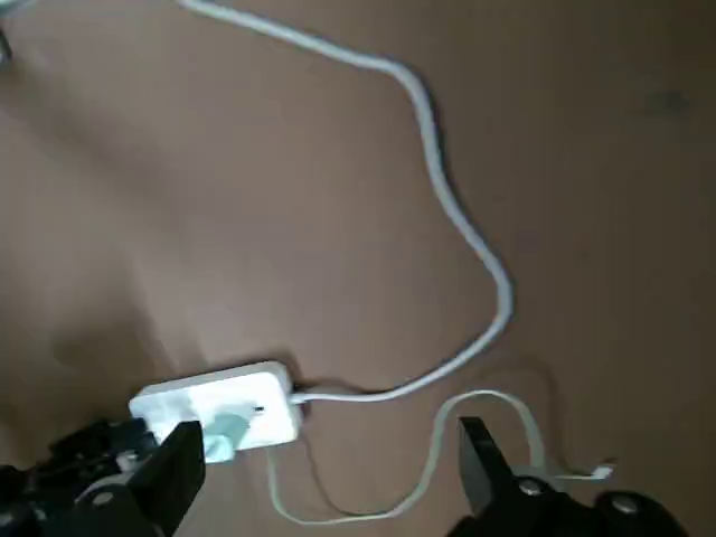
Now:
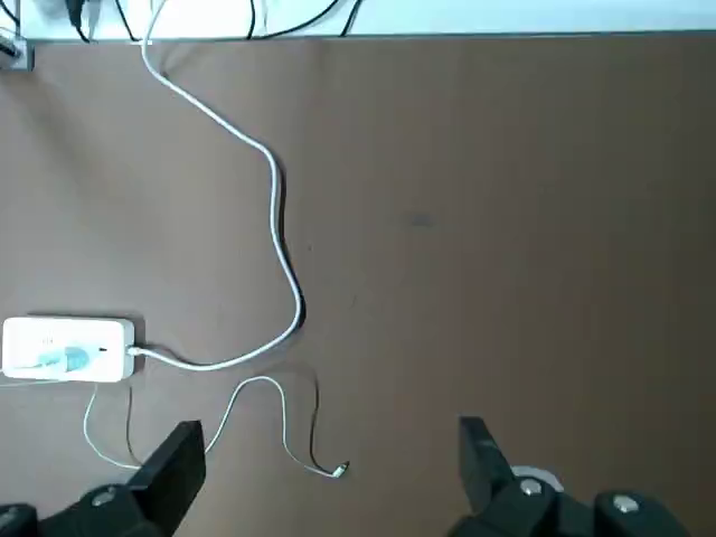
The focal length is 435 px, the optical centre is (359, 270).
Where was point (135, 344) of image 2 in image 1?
[295, 388]
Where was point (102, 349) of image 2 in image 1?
[258, 408]
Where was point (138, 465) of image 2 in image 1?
[345, 516]
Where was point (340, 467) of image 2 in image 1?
[604, 466]
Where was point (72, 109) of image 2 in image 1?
[91, 99]
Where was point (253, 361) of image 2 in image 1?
[459, 371]
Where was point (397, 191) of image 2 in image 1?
[625, 67]
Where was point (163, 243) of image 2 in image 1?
[286, 251]
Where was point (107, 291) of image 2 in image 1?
[235, 333]
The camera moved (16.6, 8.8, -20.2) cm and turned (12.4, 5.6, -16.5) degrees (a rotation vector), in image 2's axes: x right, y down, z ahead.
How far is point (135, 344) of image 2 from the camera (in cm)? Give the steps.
Same point in image 1: (295, 388)
Lens distortion: small
With the camera's turn undone = (295, 388) rotated by (-12.4, -5.6, 16.5) degrees = (195, 467)
Disparity in y = 467 - 344 = 123 px
Pixels from centre = 467 - 270 = 197 px
Depth = (focal length * move down - pixels from centre * move ahead) / disparity = (435 * 8.8 - 197 * (-20.2)) / 123 = (3828 - (-3979.4)) / 123 = 7807.4 / 123 = 63.5 cm
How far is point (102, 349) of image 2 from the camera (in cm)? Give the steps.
Same point in image 1: (258, 408)
Lens distortion: small
With the camera's turn undone = (258, 408) rotated by (-12.4, -5.6, 16.5) degrees = (146, 480)
Disparity in y = 480 - 349 = 131 px
Pixels from centre = 480 - 270 = 210 px
Depth = (focal length * move down - pixels from centre * move ahead) / disparity = (435 * 8.8 - 210 * (-20.2)) / 131 = (3828 - (-4242)) / 131 = 8070 / 131 = 61.6 cm
